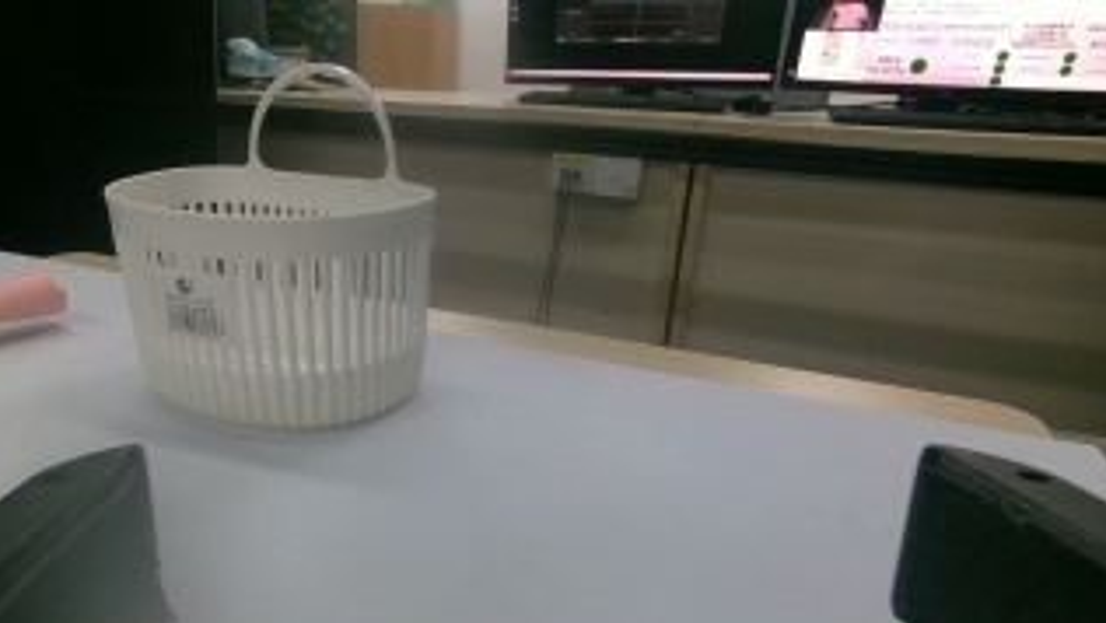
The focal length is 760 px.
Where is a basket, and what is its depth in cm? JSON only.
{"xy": [271, 257], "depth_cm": 31.2}
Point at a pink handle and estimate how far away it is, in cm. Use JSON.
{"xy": [26, 295], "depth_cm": 45.4}
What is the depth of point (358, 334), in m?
0.342
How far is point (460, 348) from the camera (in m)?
0.458
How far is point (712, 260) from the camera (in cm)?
146.9
